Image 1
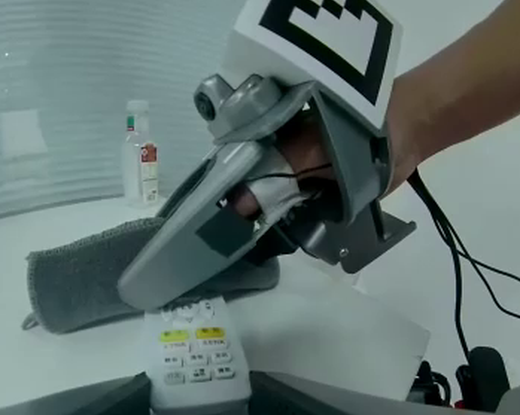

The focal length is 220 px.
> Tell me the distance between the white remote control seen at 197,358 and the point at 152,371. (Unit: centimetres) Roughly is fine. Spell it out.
Two centimetres.
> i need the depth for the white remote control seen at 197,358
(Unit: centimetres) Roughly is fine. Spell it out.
Eight centimetres.
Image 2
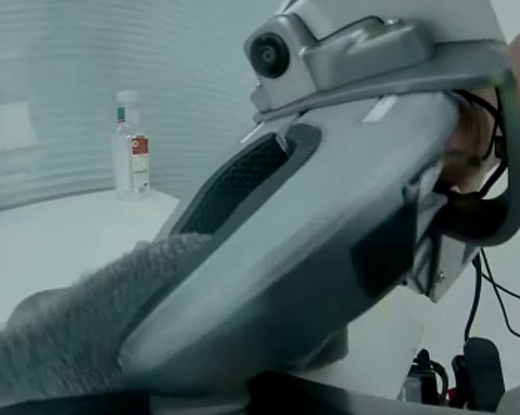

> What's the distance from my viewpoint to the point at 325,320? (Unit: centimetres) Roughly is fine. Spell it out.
Five centimetres.
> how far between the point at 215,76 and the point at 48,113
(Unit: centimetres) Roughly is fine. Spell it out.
Forty-eight centimetres.
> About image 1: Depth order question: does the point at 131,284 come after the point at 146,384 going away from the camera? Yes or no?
Yes.
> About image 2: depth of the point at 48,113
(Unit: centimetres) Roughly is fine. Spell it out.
Thirty-seven centimetres.
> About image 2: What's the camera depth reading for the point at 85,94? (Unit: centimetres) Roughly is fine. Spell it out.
Forty-two centimetres.
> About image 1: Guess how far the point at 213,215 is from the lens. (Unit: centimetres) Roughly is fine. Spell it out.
Nine centimetres.
